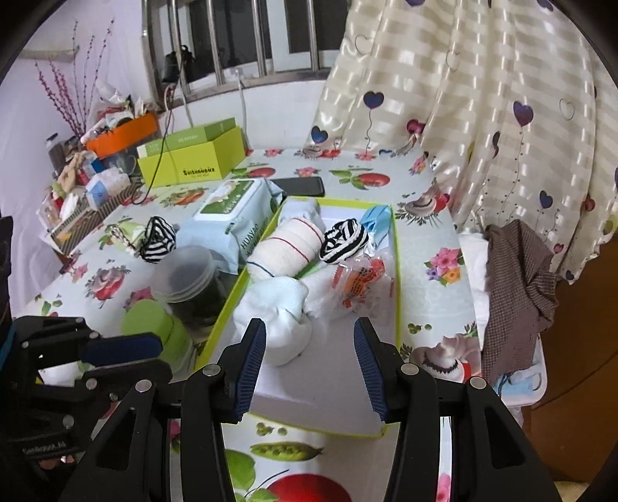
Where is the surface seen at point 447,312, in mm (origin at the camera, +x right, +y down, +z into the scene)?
(144, 52, 213)

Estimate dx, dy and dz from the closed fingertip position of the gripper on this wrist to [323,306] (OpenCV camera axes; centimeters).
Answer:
(1.3, 0.4, 8.6)

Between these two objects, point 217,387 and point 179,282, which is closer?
point 217,387

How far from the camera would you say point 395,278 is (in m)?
0.23

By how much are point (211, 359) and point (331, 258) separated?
0.14 metres

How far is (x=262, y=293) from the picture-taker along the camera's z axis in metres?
0.19

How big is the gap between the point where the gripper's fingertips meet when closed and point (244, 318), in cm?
7.6

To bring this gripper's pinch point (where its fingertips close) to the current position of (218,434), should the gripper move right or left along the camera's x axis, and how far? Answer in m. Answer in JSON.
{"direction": "left", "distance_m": 0.027}

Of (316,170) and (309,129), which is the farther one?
(309,129)

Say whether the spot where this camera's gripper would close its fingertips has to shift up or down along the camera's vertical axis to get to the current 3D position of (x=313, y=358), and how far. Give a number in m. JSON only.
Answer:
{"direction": "down", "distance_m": 0.048}

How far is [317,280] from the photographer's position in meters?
0.22

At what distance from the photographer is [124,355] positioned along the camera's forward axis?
107 mm

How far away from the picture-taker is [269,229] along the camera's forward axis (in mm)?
289

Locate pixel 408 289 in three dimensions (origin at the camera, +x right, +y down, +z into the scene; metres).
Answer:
(0.111, 0.030, 0.249)

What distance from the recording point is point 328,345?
0.20m

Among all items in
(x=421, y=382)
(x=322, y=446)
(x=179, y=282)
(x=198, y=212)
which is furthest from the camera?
(x=198, y=212)

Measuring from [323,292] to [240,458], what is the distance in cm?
16.7

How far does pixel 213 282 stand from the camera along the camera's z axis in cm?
21.6

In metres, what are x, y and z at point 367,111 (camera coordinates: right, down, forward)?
(0.130, -0.329, 0.432)

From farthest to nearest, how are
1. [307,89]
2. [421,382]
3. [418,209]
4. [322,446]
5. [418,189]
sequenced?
[307,89] → [418,189] → [418,209] → [322,446] → [421,382]

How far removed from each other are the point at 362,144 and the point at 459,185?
26.6cm

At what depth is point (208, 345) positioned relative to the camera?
0.18 meters

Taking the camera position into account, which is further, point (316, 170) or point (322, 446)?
point (316, 170)

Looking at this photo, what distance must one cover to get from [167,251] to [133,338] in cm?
23.2

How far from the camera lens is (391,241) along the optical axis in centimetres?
27.4

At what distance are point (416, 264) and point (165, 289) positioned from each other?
0.912 ft

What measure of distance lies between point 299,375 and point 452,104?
1.893 feet
